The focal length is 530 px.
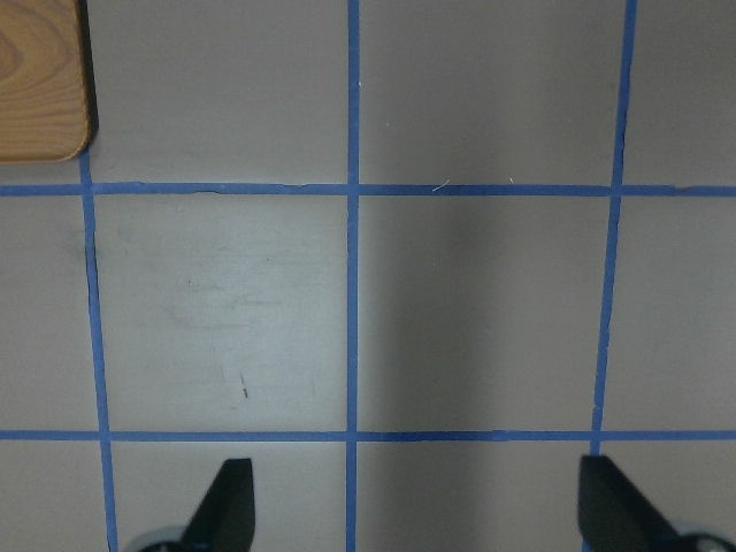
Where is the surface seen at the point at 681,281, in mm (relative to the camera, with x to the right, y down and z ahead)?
(290, 6, 500)

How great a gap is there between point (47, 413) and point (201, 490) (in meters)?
0.166

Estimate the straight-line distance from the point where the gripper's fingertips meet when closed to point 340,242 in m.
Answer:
0.344

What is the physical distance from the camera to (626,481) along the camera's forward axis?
129 mm

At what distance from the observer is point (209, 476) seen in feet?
1.724

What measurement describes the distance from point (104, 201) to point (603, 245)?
1.508 ft

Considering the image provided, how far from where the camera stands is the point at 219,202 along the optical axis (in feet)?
1.587

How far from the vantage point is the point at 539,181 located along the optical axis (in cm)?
48.4

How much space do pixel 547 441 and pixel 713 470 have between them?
0.567 feet

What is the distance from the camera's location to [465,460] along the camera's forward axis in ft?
1.725

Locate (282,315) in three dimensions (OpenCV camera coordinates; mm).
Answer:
(-85, 38, 501)

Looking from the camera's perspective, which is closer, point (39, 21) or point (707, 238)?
point (39, 21)

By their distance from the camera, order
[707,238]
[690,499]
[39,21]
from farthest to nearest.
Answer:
[690,499] > [707,238] > [39,21]

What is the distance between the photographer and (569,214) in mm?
489

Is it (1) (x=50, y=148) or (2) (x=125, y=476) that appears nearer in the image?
(1) (x=50, y=148)

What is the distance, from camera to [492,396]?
516 millimetres

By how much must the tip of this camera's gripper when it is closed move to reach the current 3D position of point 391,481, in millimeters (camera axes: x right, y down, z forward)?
(7, 147, 368)

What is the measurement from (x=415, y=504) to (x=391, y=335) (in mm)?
177

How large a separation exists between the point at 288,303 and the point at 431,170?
0.180 metres

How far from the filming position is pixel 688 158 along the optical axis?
482 millimetres

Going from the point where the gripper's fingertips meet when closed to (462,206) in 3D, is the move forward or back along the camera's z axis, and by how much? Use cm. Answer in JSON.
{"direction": "forward", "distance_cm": 32.6}

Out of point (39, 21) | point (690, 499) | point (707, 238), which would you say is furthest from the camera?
point (690, 499)

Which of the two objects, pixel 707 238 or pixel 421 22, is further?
pixel 707 238

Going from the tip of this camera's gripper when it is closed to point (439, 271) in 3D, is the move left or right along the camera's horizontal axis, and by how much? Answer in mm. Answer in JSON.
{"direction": "right", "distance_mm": 50}

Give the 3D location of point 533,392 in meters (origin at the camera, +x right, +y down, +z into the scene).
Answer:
(0.155, 0.114, 0.516)

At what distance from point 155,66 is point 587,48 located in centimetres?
37.8

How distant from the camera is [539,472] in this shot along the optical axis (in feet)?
1.735
